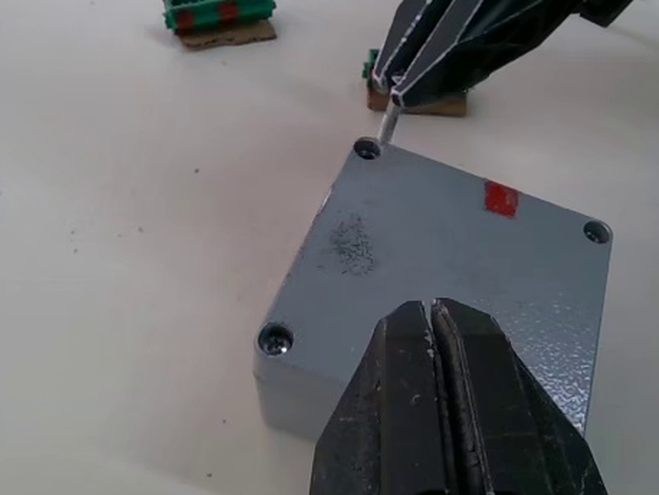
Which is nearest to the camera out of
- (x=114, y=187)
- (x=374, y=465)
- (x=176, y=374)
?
(x=374, y=465)

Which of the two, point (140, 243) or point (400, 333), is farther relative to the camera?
point (140, 243)

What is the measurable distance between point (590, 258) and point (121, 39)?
0.21 meters

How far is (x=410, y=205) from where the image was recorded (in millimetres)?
150

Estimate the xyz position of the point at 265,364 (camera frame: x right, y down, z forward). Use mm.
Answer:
(-14, 27, 130)

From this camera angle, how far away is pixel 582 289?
0.14 meters

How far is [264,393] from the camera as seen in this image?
146 mm

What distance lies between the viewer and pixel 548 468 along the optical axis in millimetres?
58

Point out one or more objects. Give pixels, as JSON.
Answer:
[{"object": "screw", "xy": [384, 120]}]

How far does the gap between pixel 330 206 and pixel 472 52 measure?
0.168 ft

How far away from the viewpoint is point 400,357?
74mm

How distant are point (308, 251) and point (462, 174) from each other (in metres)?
0.05

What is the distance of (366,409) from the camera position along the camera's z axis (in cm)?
6.8

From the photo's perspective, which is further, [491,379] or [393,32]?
[393,32]

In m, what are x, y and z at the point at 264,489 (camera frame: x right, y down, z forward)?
(-0.018, 0.069, 0.159)

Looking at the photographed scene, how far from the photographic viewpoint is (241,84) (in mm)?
248

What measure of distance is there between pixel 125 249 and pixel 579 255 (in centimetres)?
14.5

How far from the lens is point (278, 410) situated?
15.3cm
